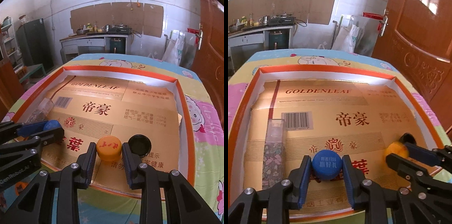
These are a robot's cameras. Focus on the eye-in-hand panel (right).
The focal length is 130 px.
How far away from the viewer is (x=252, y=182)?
3.43 inches

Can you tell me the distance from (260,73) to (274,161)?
0.565ft

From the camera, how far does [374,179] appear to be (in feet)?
0.407

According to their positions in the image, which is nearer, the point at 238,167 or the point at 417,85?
the point at 238,167

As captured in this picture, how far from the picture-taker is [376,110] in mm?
201

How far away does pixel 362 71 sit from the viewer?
0.818 feet

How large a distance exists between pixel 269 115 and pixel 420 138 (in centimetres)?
24.8

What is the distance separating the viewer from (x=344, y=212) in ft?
0.248

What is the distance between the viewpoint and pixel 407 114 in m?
0.219

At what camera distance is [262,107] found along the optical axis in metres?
0.154

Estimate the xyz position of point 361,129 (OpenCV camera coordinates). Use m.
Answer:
(0.030, 0.023, 0.166)

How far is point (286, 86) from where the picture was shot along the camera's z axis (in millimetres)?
202

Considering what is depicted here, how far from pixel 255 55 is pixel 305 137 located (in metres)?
0.367

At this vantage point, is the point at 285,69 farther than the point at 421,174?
Yes

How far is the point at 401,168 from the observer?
0.107m

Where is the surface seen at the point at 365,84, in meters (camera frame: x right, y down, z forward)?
(0.054, -0.060, 0.262)

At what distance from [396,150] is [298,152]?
116mm

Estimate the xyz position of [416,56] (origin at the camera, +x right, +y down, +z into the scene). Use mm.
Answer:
(438, -328, 562)

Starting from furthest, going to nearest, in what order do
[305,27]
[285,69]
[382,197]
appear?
1. [305,27]
2. [285,69]
3. [382,197]

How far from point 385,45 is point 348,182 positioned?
974mm

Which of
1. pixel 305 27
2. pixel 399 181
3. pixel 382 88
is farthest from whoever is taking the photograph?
pixel 305 27

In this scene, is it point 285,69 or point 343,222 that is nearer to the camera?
point 343,222

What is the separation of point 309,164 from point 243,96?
0.121 meters
